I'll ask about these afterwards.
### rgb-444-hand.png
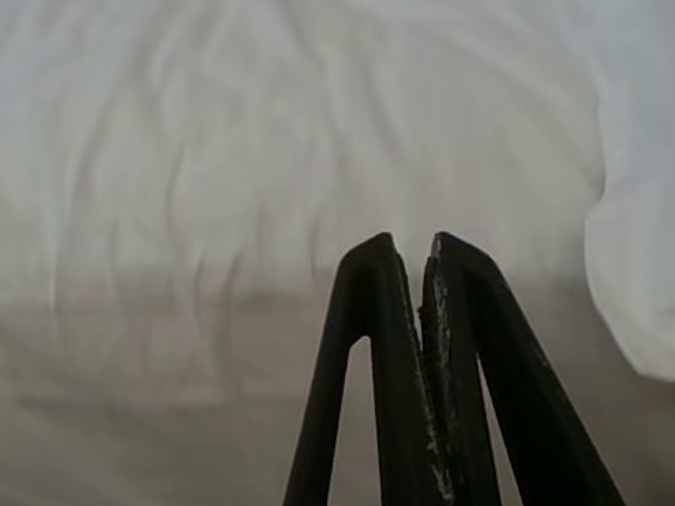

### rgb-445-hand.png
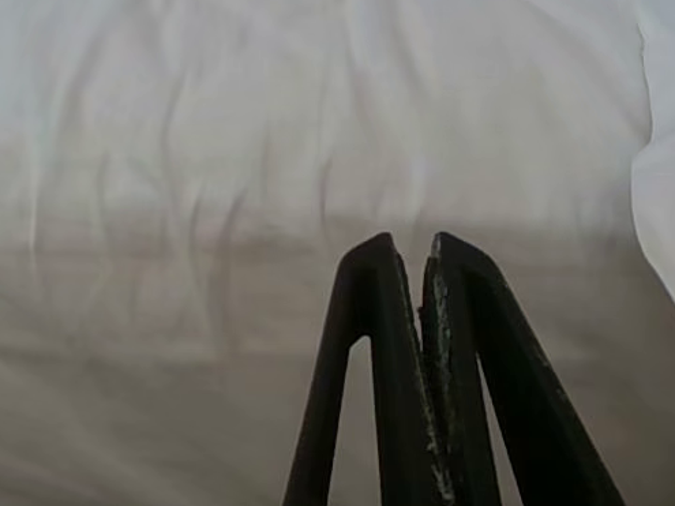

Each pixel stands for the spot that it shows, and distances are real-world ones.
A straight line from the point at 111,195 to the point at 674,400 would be 0.239 m long.
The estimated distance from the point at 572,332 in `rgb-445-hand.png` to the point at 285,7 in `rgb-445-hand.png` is 0.182 m.
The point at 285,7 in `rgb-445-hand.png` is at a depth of 0.382 m.
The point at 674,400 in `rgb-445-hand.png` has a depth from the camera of 0.354 m.
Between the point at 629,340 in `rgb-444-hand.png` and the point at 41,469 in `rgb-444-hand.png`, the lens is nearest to the point at 629,340 in `rgb-444-hand.png`.
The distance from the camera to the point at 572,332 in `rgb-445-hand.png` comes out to 0.341 m.
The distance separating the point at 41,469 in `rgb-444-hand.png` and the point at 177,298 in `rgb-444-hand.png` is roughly 0.121 m.
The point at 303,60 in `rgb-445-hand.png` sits 0.357 m from the camera.
